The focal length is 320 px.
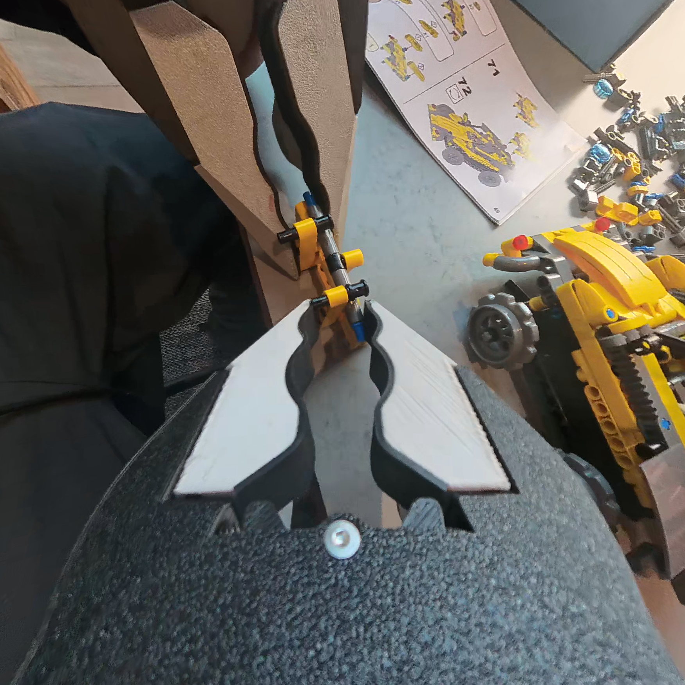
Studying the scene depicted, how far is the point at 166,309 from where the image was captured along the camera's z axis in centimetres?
32.0

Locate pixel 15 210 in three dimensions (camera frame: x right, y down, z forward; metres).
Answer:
(-0.240, -0.097, 0.231)

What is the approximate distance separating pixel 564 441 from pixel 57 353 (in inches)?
13.12

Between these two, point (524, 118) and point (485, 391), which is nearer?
point (485, 391)

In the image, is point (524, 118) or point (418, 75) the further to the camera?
point (524, 118)

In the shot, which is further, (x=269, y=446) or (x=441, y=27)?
(x=441, y=27)

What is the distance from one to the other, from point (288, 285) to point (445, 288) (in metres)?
0.091

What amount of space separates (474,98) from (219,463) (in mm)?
279

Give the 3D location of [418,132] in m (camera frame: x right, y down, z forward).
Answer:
(0.049, -0.137, 0.204)

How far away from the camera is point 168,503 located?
0.201 feet

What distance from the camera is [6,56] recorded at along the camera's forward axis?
0.707 m

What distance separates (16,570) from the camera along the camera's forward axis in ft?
0.599

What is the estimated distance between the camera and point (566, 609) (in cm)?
4.5

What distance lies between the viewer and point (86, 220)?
25.0 centimetres

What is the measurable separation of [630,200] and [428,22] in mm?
199

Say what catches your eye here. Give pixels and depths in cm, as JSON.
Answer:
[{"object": "open instruction booklet", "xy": [477, 96], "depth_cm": 22.4}, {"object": "dark box", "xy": [578, 6], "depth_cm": 24.6}]

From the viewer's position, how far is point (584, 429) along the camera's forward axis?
0.155 m

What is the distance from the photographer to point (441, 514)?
59 millimetres
